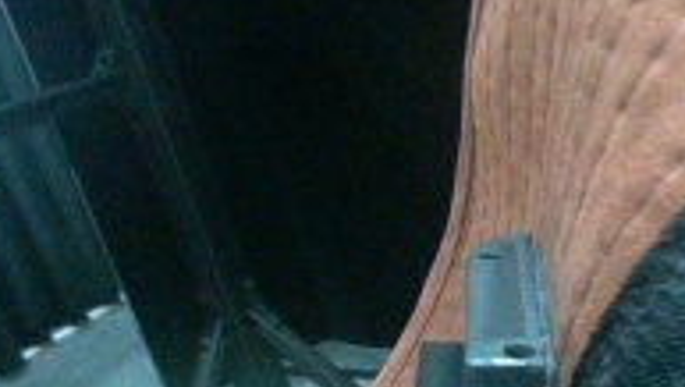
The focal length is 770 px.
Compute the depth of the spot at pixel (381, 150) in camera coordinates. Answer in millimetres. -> ~1458 millimetres.
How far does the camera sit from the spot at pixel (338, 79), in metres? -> ~1.433 metres.
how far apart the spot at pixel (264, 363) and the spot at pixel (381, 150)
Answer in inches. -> ~19.3 inches.
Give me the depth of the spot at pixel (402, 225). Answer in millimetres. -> ~1509 millimetres.
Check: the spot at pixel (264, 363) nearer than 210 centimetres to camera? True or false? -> True.
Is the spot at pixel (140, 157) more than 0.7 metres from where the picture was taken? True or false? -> True.
